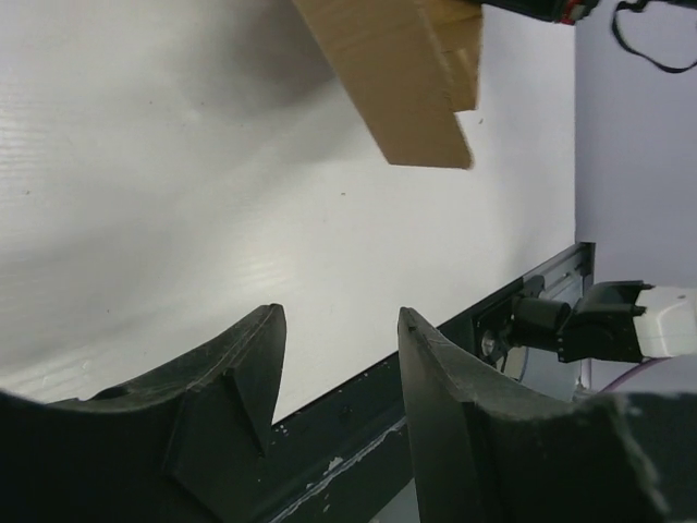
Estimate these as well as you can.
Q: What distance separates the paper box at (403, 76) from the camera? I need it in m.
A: I'd say 0.192m.
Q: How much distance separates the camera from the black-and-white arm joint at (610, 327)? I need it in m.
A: About 0.430m from the camera.
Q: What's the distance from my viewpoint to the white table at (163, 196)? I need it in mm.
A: The white table at (163, 196) sits about 223mm away.
